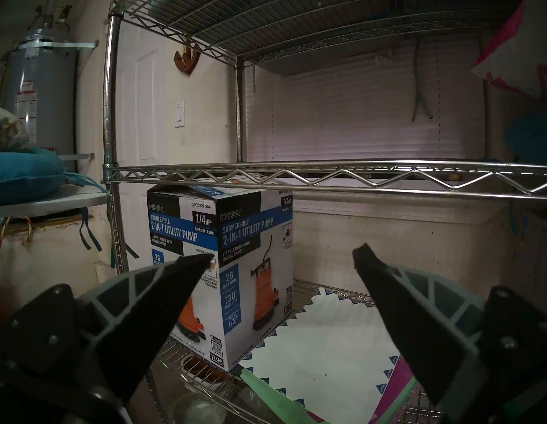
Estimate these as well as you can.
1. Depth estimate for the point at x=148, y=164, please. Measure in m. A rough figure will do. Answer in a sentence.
The distance from the camera to the point at x=148, y=164 is 1.26 m.
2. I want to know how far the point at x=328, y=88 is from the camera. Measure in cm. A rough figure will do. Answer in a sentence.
The depth of the point at x=328, y=88 is 75 cm.
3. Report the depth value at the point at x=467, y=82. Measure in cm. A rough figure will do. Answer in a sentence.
The point at x=467, y=82 has a depth from the camera of 53 cm.
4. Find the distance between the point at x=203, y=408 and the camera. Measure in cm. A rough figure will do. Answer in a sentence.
The point at x=203, y=408 lies at roughly 71 cm from the camera.
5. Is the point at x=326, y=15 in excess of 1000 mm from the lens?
No
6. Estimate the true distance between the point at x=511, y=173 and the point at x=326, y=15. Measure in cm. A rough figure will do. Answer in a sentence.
The actual distance between the point at x=511, y=173 and the point at x=326, y=15 is close to 52 cm.
